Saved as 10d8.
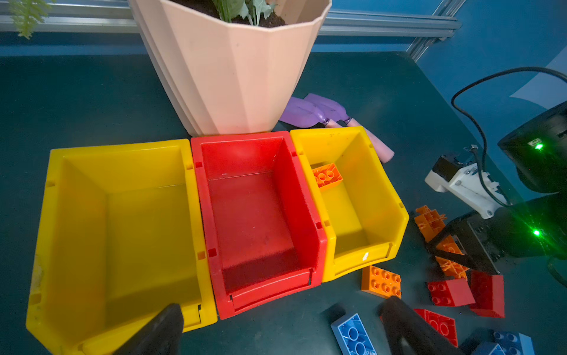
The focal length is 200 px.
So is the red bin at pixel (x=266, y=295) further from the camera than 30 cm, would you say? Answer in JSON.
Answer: {"estimate": false}
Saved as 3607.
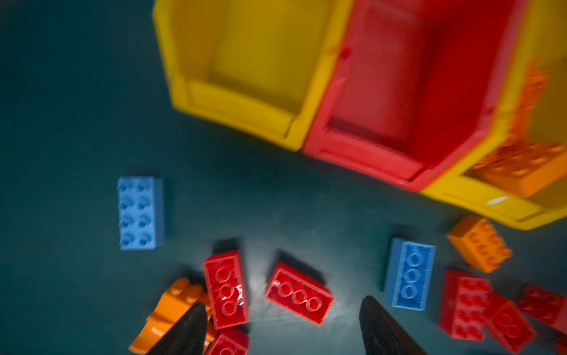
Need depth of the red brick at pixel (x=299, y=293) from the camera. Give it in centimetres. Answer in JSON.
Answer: {"estimate_cm": 20.5}
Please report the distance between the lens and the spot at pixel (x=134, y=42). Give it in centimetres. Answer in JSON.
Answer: {"estimate_cm": 20.5}
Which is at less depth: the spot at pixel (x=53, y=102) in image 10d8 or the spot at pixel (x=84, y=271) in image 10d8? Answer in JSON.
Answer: {"estimate": "spot at pixel (x=84, y=271) in image 10d8"}
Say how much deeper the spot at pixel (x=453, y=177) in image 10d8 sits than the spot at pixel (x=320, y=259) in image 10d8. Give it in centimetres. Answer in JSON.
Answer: {"estimate_cm": 4.0}
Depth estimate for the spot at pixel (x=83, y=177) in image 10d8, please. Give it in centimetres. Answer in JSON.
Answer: {"estimate_cm": 20.4}
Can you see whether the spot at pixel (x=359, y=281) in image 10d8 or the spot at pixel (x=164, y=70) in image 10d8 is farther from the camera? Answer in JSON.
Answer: {"estimate": "spot at pixel (x=359, y=281) in image 10d8"}
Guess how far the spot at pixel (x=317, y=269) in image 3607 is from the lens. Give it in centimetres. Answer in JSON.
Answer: {"estimate_cm": 22.3}
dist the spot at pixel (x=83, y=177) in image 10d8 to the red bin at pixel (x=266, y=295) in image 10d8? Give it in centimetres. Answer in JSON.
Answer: {"estimate_cm": 22.3}
